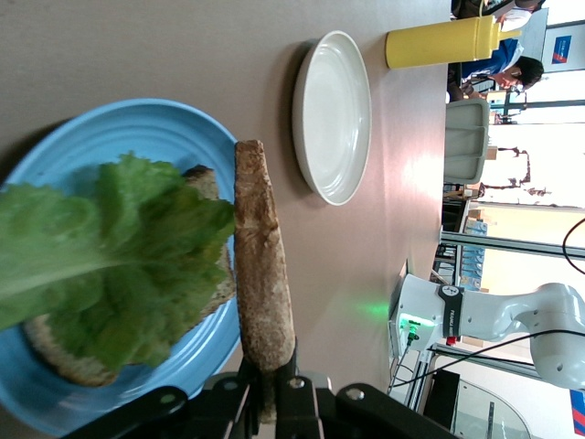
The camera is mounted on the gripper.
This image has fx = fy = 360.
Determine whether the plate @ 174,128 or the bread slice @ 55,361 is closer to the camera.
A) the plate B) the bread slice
B)
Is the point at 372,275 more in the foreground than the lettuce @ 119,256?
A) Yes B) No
B)
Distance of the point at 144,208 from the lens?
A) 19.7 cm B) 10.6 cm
A)
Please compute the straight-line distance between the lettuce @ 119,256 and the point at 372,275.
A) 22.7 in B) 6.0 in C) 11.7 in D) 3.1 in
A)
